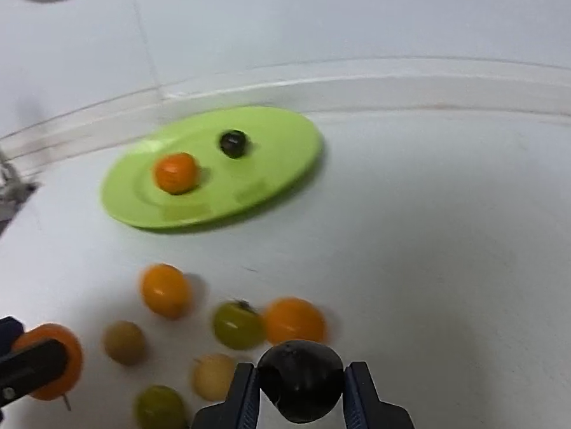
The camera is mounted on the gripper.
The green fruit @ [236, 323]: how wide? 0.028 meters.
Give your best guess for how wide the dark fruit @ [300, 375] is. 0.023 meters.
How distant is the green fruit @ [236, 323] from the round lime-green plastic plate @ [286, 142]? 0.220 meters.
